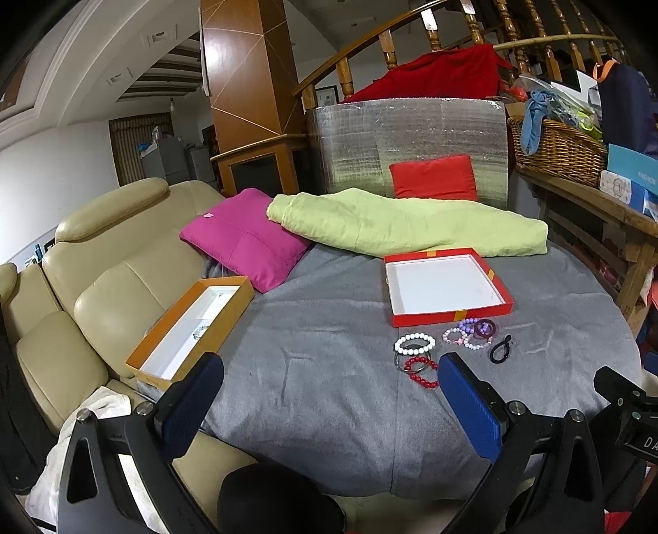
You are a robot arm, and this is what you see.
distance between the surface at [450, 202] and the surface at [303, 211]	58.4 centimetres
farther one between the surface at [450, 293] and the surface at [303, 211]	The surface at [303, 211]
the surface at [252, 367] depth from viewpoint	45.8 centimetres
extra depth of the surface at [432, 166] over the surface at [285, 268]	29.6 centimetres
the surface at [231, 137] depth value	105.6 centimetres
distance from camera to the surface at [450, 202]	87.9 centimetres
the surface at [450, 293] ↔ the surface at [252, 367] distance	45.2 centimetres
